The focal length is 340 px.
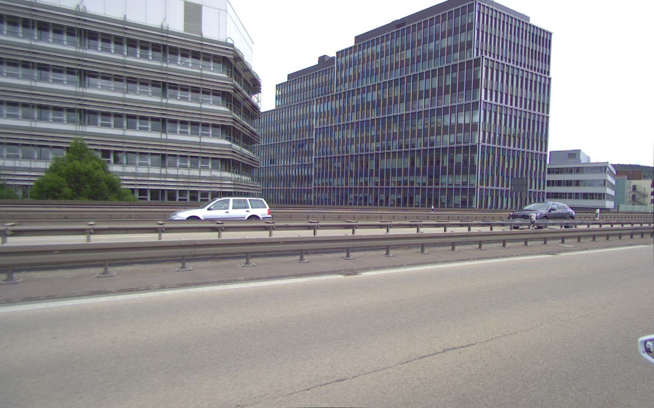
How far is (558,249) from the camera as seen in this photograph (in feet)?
39.0

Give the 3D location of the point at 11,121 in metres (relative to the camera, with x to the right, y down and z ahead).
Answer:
(-34.26, -8.82, 36.17)

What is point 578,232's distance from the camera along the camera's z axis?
16.2 metres

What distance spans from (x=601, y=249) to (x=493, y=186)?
63.2m

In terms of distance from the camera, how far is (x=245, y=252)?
811 centimetres

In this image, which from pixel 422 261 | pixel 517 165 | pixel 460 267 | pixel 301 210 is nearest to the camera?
pixel 460 267

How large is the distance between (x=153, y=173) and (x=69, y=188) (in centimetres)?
1795

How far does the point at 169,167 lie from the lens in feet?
140

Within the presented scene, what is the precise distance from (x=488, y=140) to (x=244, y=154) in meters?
49.4

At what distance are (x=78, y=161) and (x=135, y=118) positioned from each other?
18.6m

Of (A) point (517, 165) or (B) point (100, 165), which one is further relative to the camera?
(A) point (517, 165)

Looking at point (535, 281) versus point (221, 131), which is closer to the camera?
point (535, 281)

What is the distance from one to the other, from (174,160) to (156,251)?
40.6 meters

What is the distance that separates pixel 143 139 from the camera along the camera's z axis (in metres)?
40.0

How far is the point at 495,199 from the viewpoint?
71.6 m

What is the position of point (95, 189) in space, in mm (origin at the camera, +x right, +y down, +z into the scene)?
(-16963, -1152, 24342)

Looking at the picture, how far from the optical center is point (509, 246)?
11616 mm

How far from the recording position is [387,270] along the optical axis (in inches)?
298

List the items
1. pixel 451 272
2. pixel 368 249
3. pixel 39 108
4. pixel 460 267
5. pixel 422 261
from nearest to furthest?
pixel 451 272
pixel 460 267
pixel 422 261
pixel 368 249
pixel 39 108

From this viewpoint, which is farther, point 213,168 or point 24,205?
point 213,168

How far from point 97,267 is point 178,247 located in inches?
60.9

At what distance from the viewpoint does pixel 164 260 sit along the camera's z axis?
23.3 ft

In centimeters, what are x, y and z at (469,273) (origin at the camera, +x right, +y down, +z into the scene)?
(315, 144, 754)
